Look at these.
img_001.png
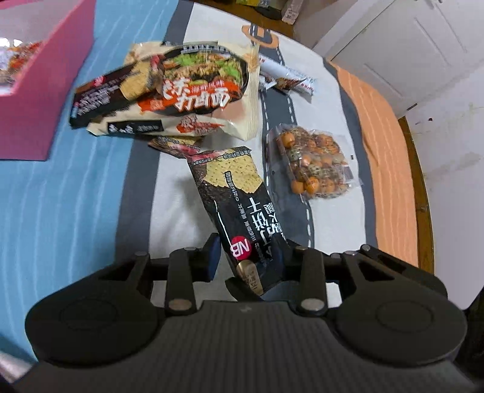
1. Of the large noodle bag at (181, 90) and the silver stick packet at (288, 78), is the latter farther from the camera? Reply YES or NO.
YES.
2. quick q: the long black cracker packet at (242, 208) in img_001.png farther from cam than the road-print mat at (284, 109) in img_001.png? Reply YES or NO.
NO.
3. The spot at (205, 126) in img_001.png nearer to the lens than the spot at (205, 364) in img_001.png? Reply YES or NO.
NO.
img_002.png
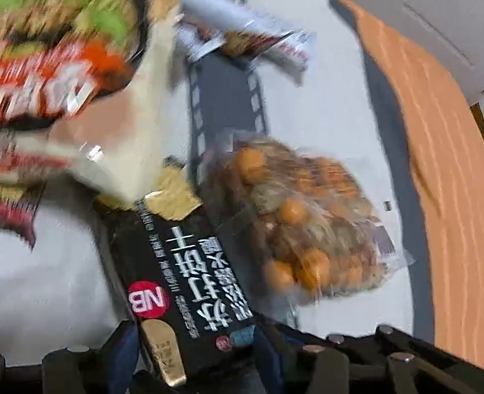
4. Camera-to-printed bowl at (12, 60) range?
Roughly 5.2 inches.
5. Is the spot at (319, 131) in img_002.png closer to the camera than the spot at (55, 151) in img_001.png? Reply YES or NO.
NO.
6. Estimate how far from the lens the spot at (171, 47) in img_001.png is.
Roughly 8.2 inches.
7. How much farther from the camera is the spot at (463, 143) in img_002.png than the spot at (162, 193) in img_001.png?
8.4 inches.
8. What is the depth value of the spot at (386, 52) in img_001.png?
Roughly 35.4 inches.
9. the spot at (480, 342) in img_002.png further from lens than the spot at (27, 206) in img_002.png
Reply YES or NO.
YES.
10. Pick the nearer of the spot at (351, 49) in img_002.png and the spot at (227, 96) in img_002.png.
The spot at (227, 96) in img_002.png.
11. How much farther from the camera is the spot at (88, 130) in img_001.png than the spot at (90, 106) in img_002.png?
2.0 inches.
